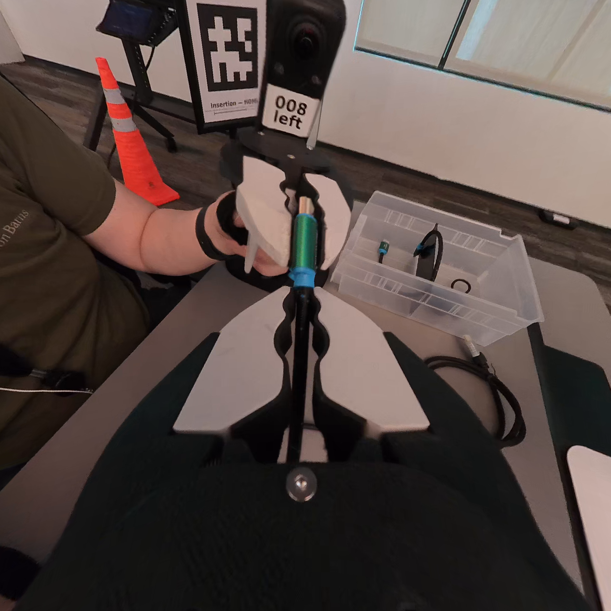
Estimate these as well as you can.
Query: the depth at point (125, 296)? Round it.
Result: Roughly 0.45 meters
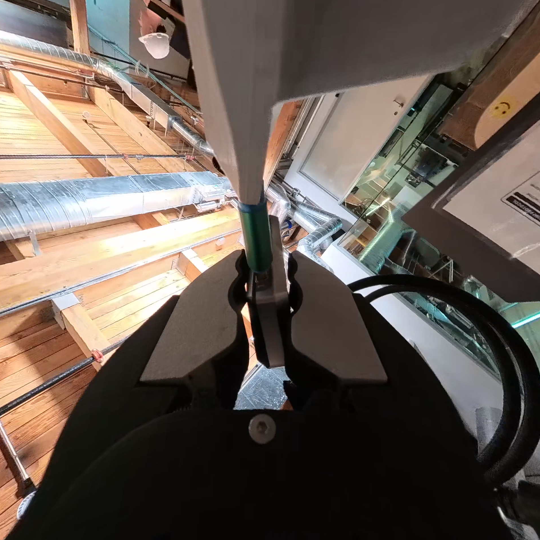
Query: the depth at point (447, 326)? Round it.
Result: Roughly 3.26 meters
